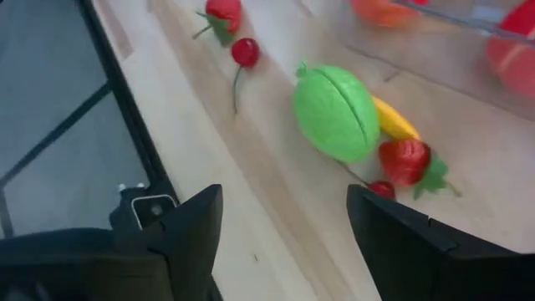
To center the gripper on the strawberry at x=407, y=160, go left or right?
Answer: right
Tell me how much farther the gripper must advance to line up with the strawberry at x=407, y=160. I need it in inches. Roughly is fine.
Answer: 2 inches
